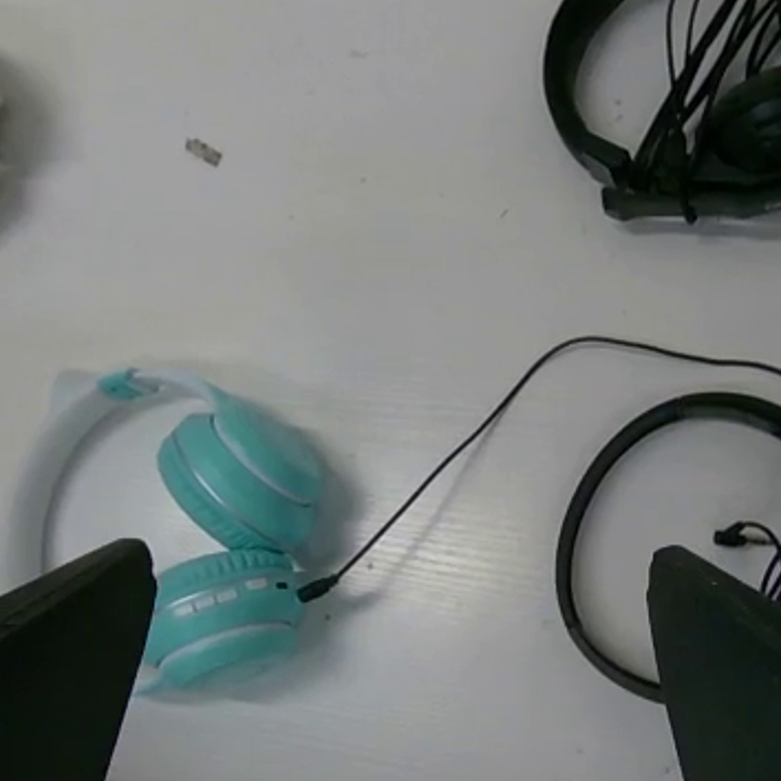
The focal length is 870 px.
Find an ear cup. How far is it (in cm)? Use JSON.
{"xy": [226, 605], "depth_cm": 40.7}
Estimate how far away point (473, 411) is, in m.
0.468
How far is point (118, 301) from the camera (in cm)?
54.4
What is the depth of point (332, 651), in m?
0.460
